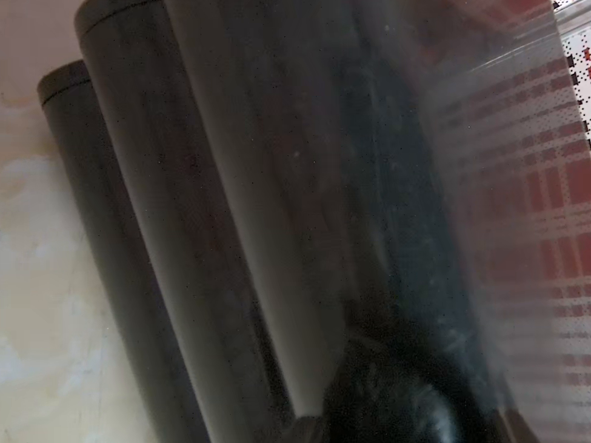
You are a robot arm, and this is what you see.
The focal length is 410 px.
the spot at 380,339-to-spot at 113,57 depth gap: 0.063 metres.
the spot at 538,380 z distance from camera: 0.107 metres.
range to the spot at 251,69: 0.097 metres.
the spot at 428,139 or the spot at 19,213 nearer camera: The spot at 428,139.
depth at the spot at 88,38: 0.153 metres.
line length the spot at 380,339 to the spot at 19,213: 0.189 metres.
